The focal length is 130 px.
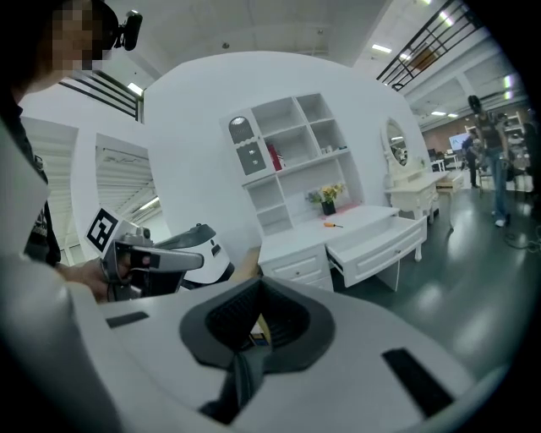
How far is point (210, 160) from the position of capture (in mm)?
1263

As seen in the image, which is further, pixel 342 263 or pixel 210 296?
pixel 342 263

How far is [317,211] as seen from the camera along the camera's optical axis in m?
1.259

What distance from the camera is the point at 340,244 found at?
2.284 feet

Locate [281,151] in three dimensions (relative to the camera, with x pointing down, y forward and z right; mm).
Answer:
(-643, 1197, 157)

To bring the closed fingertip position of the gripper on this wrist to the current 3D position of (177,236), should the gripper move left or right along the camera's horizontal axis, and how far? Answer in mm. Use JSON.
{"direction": "left", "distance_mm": 618}

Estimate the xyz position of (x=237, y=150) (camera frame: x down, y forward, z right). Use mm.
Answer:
(-547, 980, -234)

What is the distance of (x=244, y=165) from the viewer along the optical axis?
39.22 inches

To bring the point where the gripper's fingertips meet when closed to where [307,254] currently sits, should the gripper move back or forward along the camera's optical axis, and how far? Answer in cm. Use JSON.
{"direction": "forward", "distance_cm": 59.7}

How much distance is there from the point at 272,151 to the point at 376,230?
1000 mm

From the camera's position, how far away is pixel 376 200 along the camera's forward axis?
1.225 metres

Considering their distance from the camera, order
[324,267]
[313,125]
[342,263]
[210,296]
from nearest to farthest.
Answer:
[210,296] → [342,263] → [324,267] → [313,125]

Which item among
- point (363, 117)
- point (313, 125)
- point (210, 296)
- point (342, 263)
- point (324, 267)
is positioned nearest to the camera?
point (210, 296)

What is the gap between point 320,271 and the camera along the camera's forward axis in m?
0.716

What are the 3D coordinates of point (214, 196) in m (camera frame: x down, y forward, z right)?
(-0.208, 1.314, -0.548)

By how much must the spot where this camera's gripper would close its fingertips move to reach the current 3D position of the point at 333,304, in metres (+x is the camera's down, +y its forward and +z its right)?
(0.000, -0.044, 0.048)

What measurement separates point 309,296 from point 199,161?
1.569 meters

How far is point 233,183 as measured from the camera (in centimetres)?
128.3

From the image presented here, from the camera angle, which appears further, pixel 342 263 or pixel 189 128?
pixel 189 128

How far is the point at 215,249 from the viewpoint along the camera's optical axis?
3.248ft

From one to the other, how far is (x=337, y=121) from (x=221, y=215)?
4.835 feet

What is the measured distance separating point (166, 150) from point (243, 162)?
115.2 centimetres

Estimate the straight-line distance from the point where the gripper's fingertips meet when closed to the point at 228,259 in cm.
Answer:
116.6

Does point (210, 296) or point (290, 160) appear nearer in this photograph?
point (210, 296)

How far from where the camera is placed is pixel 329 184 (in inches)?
48.40

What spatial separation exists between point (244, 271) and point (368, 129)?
1.996 meters

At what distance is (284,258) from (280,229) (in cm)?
57.8
